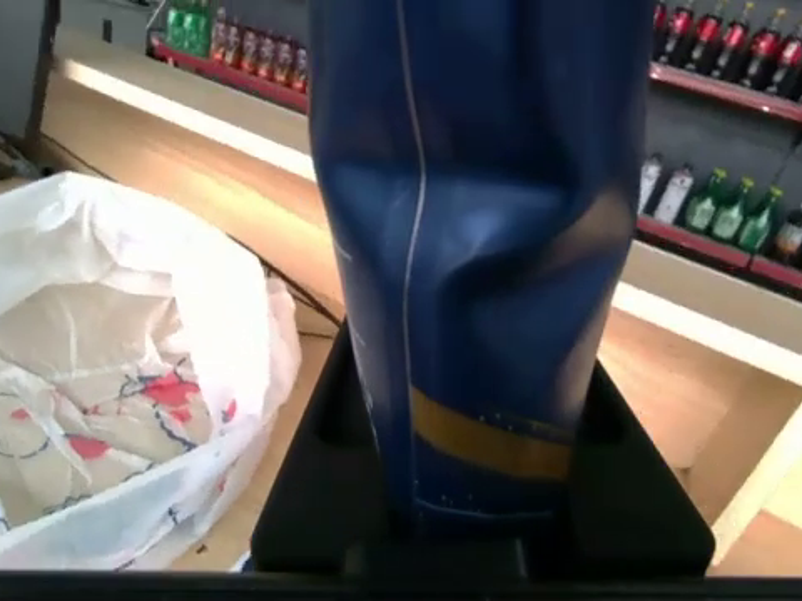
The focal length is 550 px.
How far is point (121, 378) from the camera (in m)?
0.42
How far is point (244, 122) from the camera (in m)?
0.46
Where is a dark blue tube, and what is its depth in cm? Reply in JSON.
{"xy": [482, 92], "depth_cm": 4.5}
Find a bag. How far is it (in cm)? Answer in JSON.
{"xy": [91, 356], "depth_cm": 43.2}
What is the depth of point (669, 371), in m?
0.47
